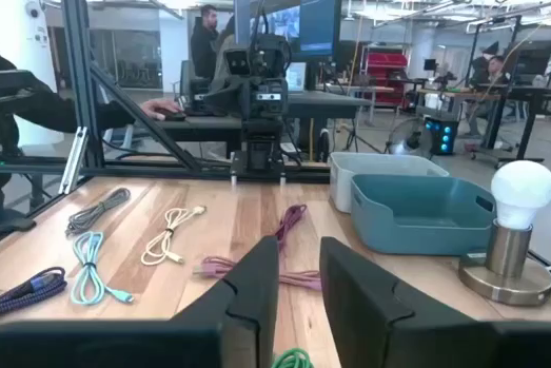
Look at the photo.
whats the distance to the white bulb from the gripper fingers
Answer in mm. Tell me briefly.
=> Estimated at 372 millimeters.
